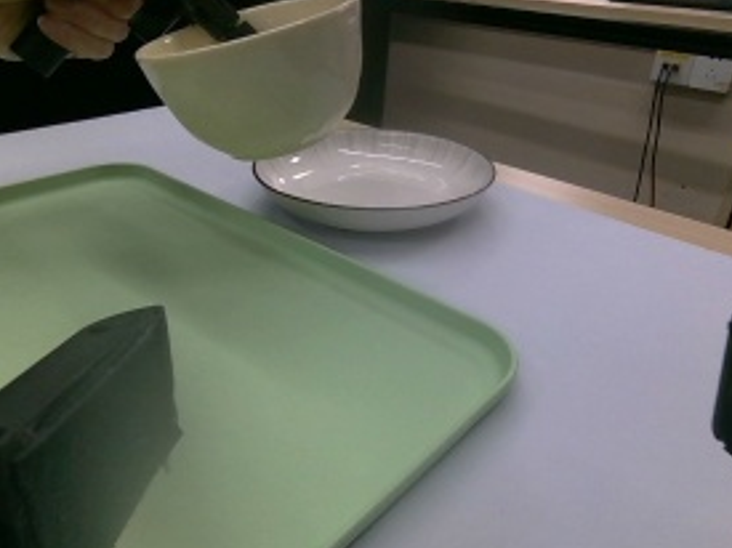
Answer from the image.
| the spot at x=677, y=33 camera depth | 1262 millimeters |
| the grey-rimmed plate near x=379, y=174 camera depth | 487 millimeters |
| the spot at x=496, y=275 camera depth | 354 millimeters |
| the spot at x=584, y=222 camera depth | 424 millimeters |
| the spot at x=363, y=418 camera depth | 244 millimeters |
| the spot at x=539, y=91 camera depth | 1568 millimeters |
